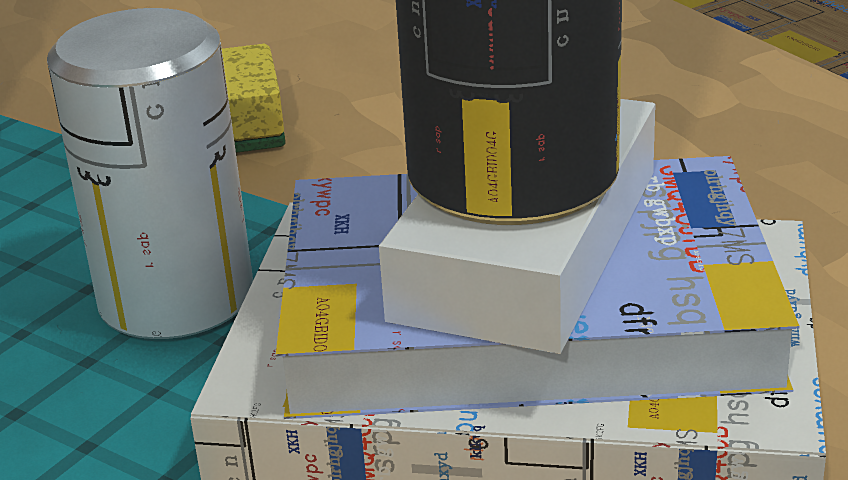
depth of the can at 153,170
(Unit: centimeters) Leave out the unit. -> 56.1
Compute the norm of the vector from the book at 628,342 to the spot at 33,127. (Unit: centimeters) Leave out the unit. -> 40.6
The spot at 121,358 vs the book at 628,342: is the first one nearer the camera? Write 1 for yes and 0 for no. -> 0
